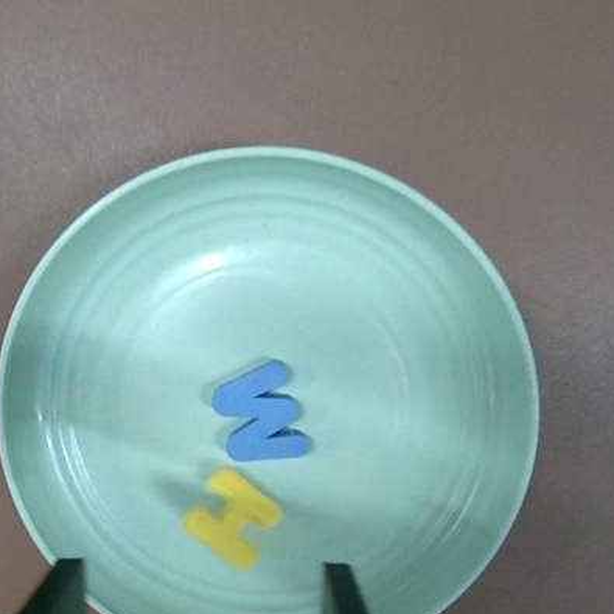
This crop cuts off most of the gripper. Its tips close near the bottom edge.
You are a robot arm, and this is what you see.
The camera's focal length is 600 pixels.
How much left-right adjustment before the fingers are lined up with the mint green plate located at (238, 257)? Reply in plain English.
Answer:
It's 0.9 centimetres right.
If I want the jaws centered on the mint green plate vertically in the wrist view, how far up or down do I go? Reply in plain English.
Answer:
I'd say 10.3 centimetres up.
How far ahead, along the approach direction, is the mint green plate from the gripper fingers? Reply in plain English.
Answer:
The mint green plate: 7.4 centimetres.
